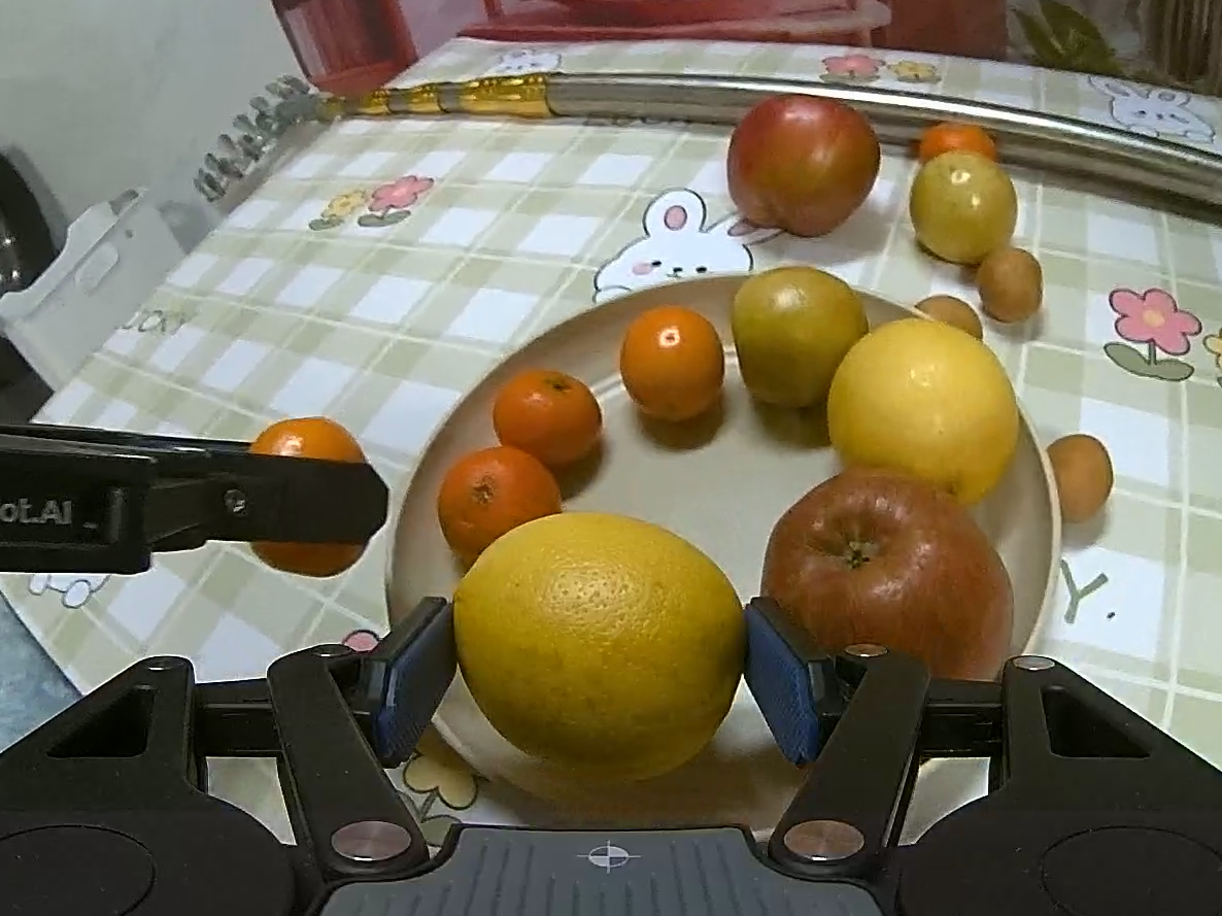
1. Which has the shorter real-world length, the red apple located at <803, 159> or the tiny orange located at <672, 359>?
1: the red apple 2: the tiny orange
2
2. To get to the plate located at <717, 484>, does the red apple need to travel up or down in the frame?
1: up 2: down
2
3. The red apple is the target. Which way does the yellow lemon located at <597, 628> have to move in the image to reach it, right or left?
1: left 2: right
2
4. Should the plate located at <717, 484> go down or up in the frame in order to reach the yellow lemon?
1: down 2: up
1
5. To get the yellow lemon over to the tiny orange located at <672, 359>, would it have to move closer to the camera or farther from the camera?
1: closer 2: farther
2
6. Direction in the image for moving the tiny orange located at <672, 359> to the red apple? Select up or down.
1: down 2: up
2
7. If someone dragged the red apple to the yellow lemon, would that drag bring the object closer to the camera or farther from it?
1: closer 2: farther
1
